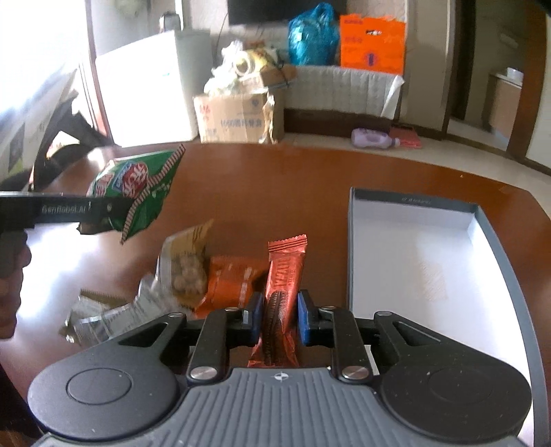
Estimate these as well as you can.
**Please tell me the depth of the slim red cookie bar at <286, 272> as seen from the camera. (in inches)**
6.0 inches.

**Depth reading at the orange packet at <234, 279>? (in inches)**
8.7 inches.

**How far is the white floor at <425, 258> from where the picture was taken? (in inches)**
9.9 inches.

**Is the camera more than 90 inches away from pixel <403, 143>?**
No.

**Less than 4.6 inches between the lens and the tan nut pack at <186, 265>?**
No.

**Which of these is closer to the viewer: pixel <500, 243> or pixel <486, 174>?**
Pixel <500, 243>.

